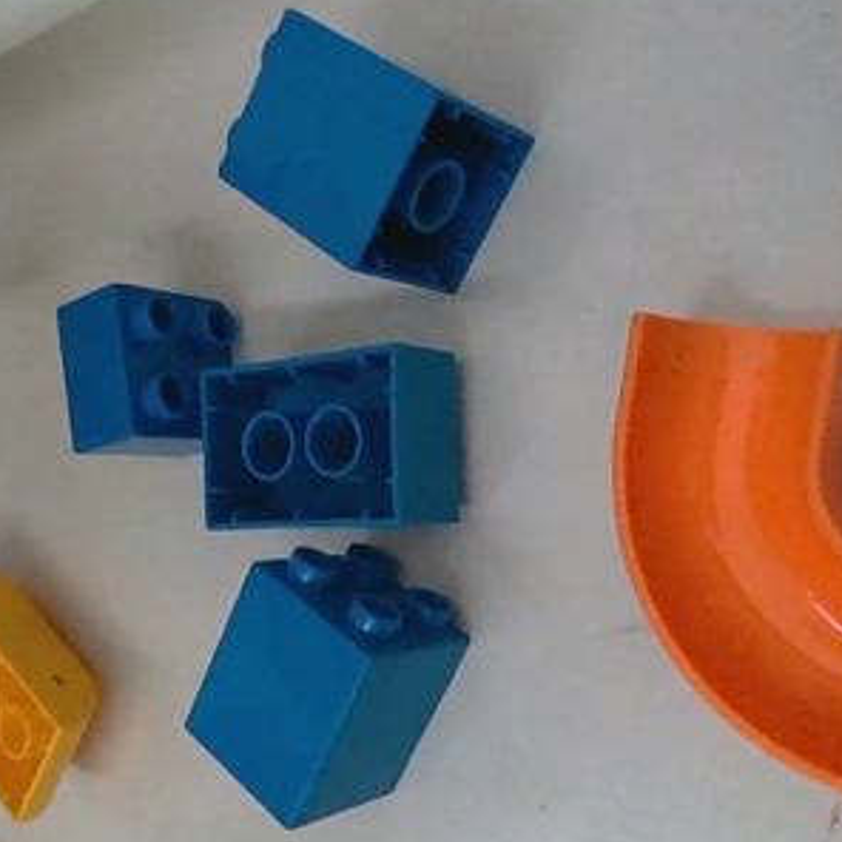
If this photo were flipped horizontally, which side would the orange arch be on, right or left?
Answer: left
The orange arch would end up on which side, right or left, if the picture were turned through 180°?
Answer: left
